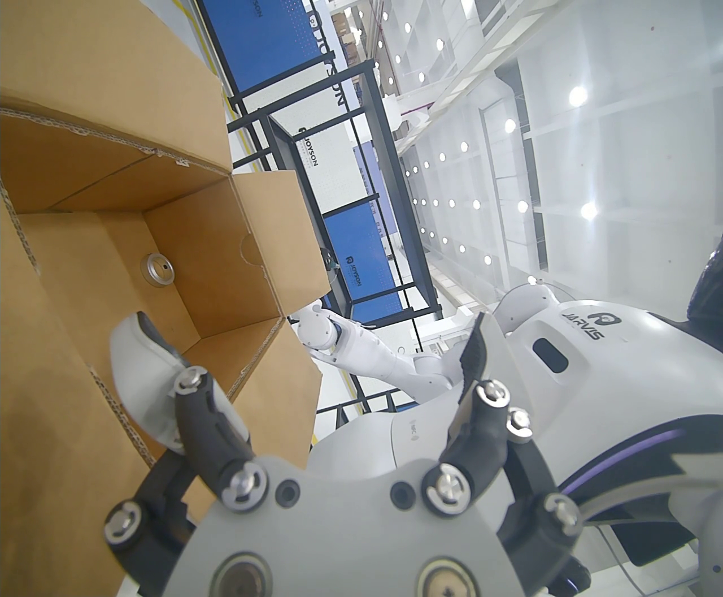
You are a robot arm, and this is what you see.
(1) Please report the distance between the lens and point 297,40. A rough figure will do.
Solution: Somewhere near 242 cm.
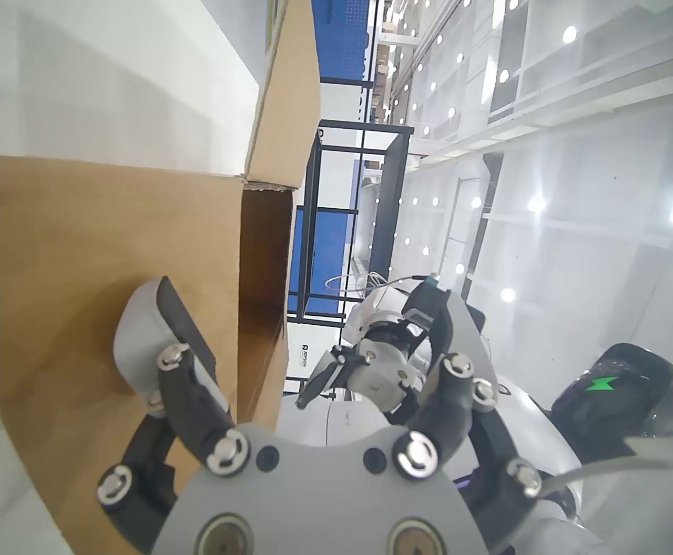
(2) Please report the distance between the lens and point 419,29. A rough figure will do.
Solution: Somewhere near 468 cm.
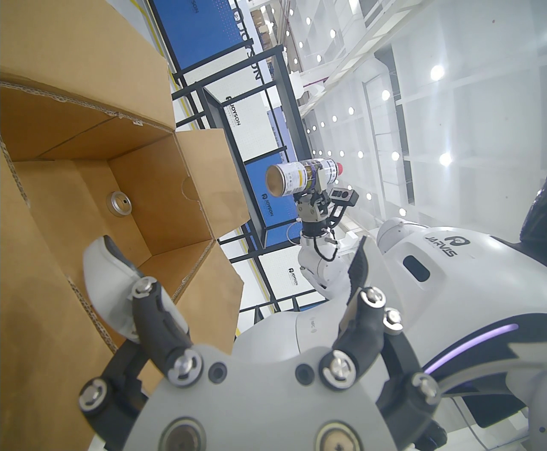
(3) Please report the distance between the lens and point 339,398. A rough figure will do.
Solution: Somewhere near 5 cm.
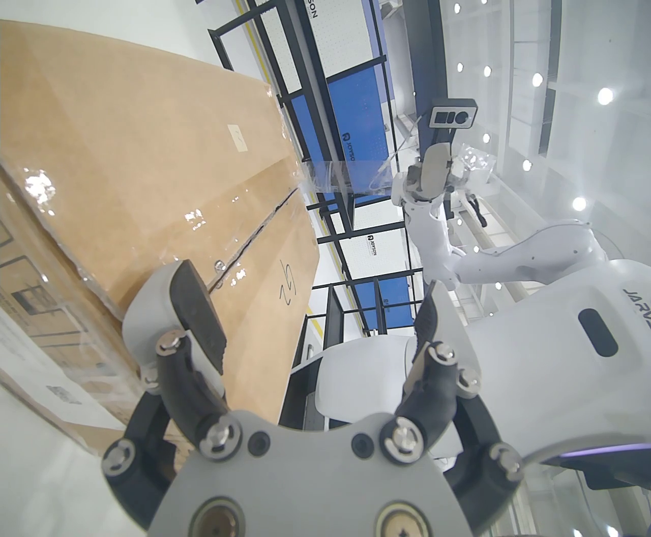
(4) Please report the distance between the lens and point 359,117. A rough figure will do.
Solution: Somewhere near 257 cm.
